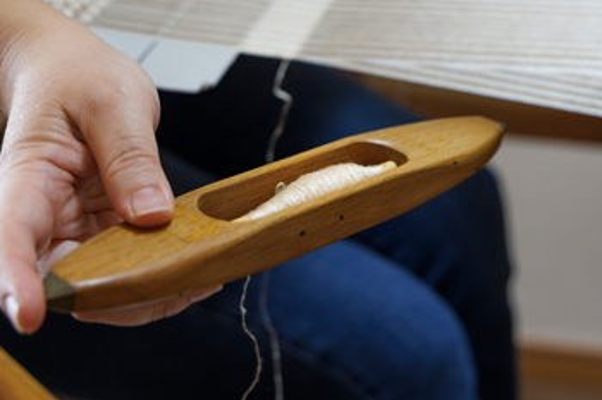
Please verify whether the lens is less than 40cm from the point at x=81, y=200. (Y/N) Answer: N.
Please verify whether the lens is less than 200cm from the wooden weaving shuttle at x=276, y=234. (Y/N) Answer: Y.
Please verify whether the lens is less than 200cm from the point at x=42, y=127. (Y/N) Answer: Y.
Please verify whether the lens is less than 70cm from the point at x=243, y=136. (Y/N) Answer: N.
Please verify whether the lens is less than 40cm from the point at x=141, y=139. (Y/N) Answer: N.
